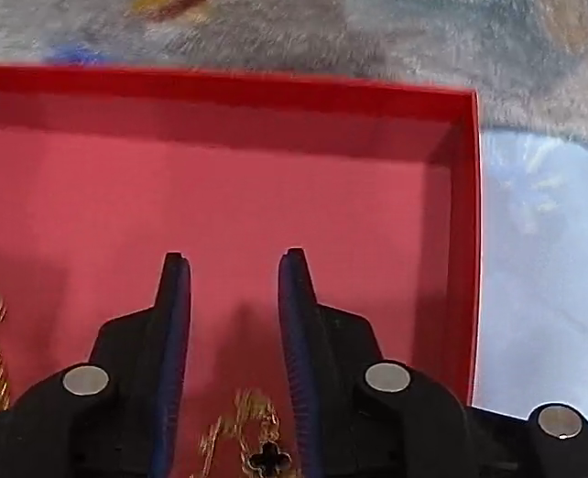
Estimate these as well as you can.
<question>What's the distance to the black clover pendant @ (x=269, y=454) from the camera position, in millimeters?</question>
<answer>187mm</answer>
<question>Give me the range from the camera to the spot at (x=313, y=266). Give it in millimeters.</question>
<answer>216mm</answer>
<question>Which one's further back, the spot at (x=335, y=178) or the spot at (x=307, y=346)?</question>
<answer>the spot at (x=335, y=178)</answer>
<question>Which is closer to where the photo was taken from, the spot at (x=389, y=179) or the spot at (x=512, y=10)?</question>
<answer>the spot at (x=512, y=10)</answer>
<question>which of the spot at (x=574, y=166) and the spot at (x=55, y=169) does the camera see from farther away</question>
<answer>the spot at (x=55, y=169)</answer>
<question>Measure the black clover pendant @ (x=269, y=454) to the spot at (x=574, y=166), straight line. Give it in millimeters.</question>
<answer>156mm</answer>
<question>how far the spot at (x=512, y=10) from the spot at (x=389, y=179)
Give it in millimeters.</question>
<answer>84mm</answer>
